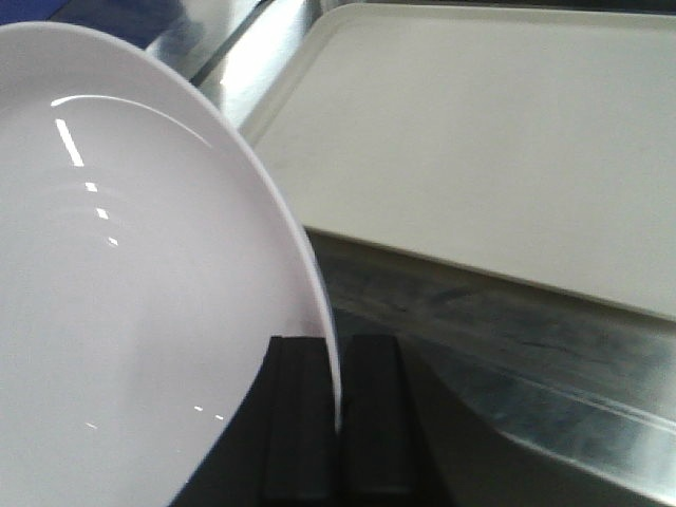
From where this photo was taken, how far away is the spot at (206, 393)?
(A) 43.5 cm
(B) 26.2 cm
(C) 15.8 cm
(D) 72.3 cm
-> C
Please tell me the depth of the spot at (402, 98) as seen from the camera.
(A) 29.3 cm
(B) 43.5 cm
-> B
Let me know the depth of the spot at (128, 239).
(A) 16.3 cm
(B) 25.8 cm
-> A
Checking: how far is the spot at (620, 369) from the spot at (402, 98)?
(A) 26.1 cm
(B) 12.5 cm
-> A
